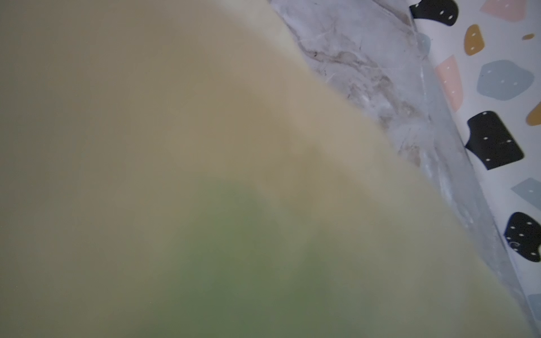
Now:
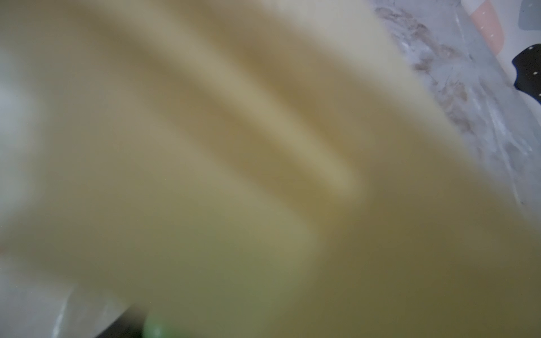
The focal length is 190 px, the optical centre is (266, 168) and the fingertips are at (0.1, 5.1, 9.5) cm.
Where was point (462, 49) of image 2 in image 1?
[422, 108]
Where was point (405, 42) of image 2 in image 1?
[365, 95]
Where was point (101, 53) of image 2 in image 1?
out of view
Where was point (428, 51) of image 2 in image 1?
[389, 108]
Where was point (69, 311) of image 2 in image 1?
out of view
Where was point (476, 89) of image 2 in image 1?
[430, 154]
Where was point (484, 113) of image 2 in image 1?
[434, 181]
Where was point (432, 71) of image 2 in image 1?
[389, 132]
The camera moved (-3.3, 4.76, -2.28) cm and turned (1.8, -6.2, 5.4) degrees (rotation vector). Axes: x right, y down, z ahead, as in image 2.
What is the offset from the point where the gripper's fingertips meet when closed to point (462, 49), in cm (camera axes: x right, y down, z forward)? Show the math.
Same point in image 1: (422, 108)
Lens distortion: small, but non-square pixels can throw off triangulation
Depth by eye ≈ 18.7 cm
Right of the camera ≈ 19.4 cm
Down from the camera ≈ -11.0 cm
Offset = (right, down, depth) - fingertips = (19.4, -11.0, 18.7) - (0.1, 5.1, 9.5) = (19.3, -16.1, 9.2) cm
Is that point where the fingertips would close? no
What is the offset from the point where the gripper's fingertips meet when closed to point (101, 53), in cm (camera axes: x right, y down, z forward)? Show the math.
Same point in image 1: out of view, so can't triangulate
Depth by eye ≈ 11.9 cm
Right of the camera ≈ -10.4 cm
Down from the camera ≈ -6.7 cm
Offset = (right, down, depth) - fingertips = (-10.4, -6.7, 11.9) - (0.1, 5.1, 9.5) = (-10.5, -11.8, 2.4) cm
Is that point where the fingertips would close? no
